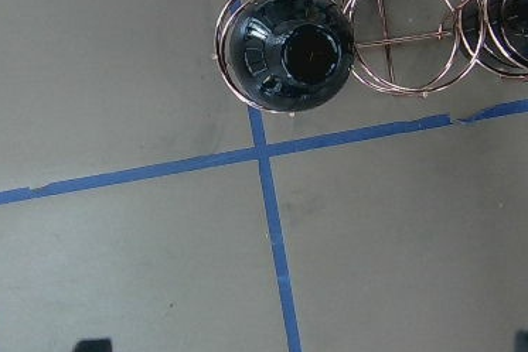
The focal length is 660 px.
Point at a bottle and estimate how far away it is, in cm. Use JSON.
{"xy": [290, 36], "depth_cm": 27.5}
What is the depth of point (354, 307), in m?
0.529
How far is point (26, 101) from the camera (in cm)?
53.2
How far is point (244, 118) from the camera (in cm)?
53.1
